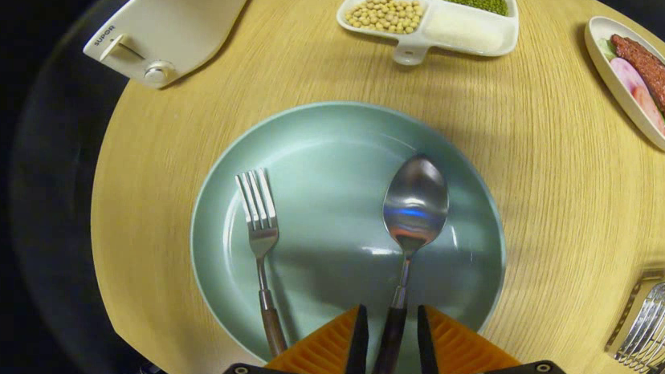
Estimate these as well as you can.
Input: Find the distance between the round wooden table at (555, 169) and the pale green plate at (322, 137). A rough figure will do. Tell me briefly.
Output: Roughly 17 cm in a straight line.
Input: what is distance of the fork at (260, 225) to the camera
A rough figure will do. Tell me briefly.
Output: Somewhere near 18 cm.
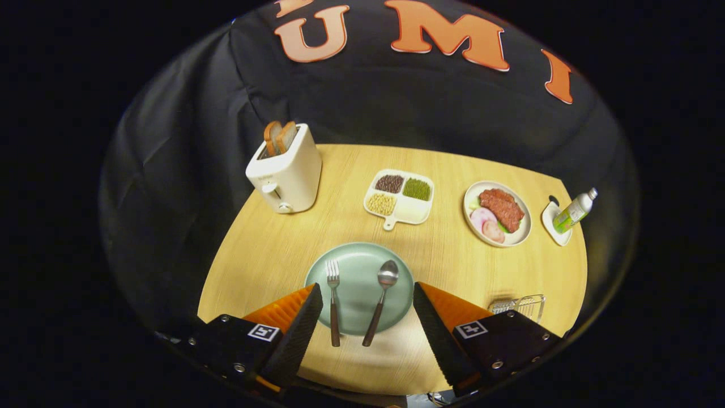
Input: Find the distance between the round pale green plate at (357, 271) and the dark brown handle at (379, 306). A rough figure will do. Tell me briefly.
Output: Roughly 9 cm in a straight line.
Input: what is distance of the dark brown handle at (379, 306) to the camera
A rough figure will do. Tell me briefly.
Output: Somewhere near 30 cm.
